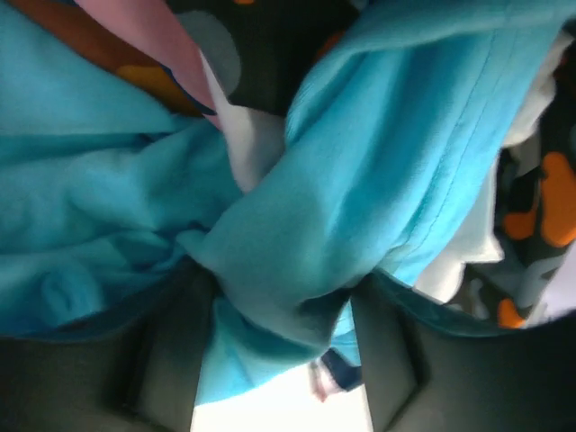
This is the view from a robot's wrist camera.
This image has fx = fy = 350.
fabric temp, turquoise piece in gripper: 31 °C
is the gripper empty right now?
No, it has fabric between its fingers.
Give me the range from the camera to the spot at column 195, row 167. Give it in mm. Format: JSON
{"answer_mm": 122}
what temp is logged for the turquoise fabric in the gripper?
31 °C
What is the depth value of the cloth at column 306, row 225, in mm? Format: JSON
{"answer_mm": 100}
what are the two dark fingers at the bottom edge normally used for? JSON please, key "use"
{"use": "gripping and picking up objects"}
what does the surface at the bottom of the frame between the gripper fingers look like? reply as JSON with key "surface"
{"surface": "plain, white or very pale"}
